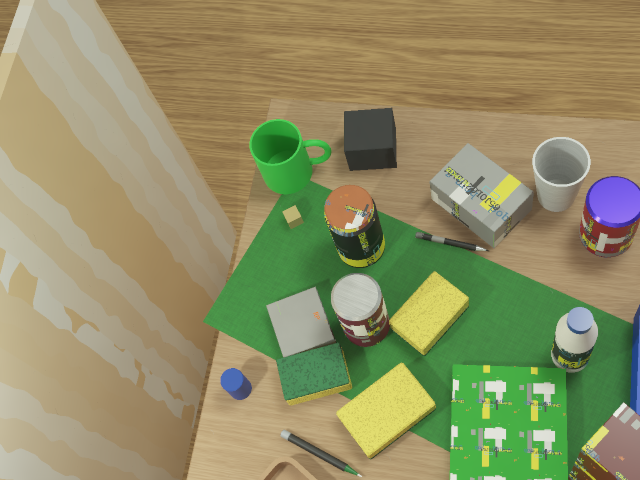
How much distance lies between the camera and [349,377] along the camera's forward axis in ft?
4.16

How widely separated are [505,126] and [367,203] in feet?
0.99

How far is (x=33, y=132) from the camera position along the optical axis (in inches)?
47.37

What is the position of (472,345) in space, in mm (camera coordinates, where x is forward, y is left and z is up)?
(1268, -208, -144)

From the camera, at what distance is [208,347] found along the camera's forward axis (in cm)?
196.3

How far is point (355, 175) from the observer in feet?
4.60

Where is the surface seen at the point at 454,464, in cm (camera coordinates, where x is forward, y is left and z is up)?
(119.3, -17.3, -28.8)

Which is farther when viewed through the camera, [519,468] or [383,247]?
[383,247]

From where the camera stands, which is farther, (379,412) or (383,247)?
(383,247)

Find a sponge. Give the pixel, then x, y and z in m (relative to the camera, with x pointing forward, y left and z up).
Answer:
[386, 410], at (1.223, -0.088, -0.224)

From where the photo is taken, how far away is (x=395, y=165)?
1.39 meters

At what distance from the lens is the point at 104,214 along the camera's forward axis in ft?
4.68

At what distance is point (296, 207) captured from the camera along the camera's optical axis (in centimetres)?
137.3

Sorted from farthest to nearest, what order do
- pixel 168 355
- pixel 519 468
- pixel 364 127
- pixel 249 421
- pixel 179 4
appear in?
pixel 179 4
pixel 168 355
pixel 364 127
pixel 249 421
pixel 519 468

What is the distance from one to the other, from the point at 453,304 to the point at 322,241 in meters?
0.23

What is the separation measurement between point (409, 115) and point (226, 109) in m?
0.88

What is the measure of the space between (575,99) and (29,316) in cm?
133.7

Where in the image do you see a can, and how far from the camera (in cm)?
(610, 216), 119.4 cm

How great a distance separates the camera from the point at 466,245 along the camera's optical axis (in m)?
1.32
